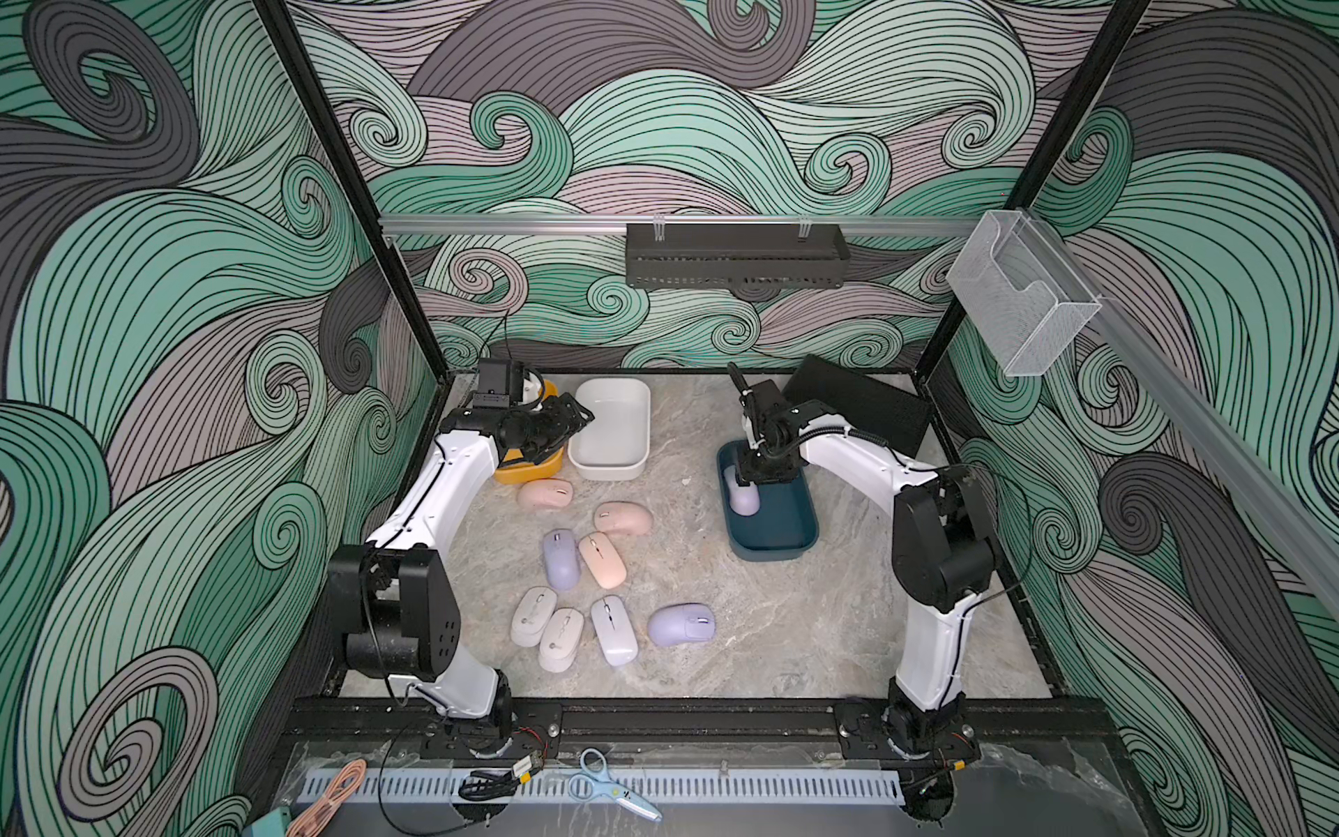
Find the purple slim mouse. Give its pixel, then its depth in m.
(562, 559), 0.906 m
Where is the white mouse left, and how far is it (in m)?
(537, 605), 0.853 m
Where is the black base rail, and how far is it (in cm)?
(970, 729), 74.2 cm
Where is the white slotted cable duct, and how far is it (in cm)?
(423, 785), 71.2 cm
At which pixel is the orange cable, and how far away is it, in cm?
(346, 780), 70.9 cm
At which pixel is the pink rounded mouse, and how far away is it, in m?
(621, 519), 0.953 m
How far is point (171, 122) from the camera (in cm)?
58.7
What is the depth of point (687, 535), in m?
0.962
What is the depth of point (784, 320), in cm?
118.0
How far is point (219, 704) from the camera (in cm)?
64.8
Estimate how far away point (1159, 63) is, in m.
0.695
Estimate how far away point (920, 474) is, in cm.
54.7
